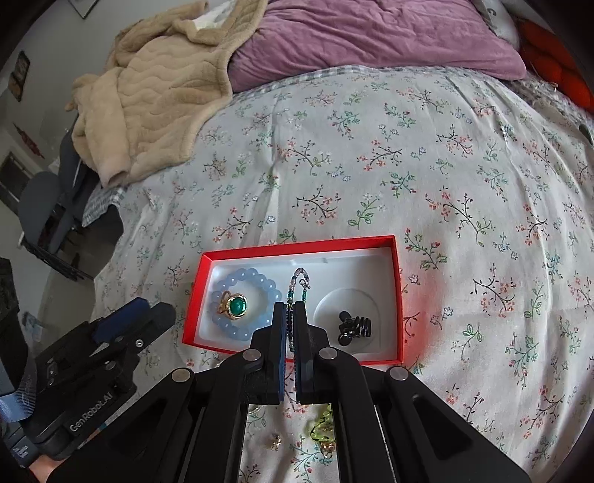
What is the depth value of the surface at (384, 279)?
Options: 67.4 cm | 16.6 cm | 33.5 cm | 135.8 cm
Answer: 16.6 cm
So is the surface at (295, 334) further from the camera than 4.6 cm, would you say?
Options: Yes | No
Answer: Yes
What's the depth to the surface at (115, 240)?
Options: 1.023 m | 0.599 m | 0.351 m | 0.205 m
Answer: 0.599 m
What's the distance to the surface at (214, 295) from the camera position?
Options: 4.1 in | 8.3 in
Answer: 8.3 in
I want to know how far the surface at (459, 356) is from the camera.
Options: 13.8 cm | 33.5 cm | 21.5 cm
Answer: 13.8 cm
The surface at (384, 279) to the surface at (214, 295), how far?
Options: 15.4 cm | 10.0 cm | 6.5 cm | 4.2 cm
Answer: 15.4 cm
